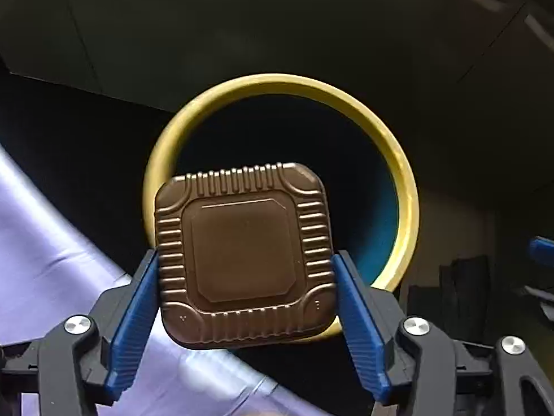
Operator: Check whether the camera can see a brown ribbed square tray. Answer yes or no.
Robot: Yes.
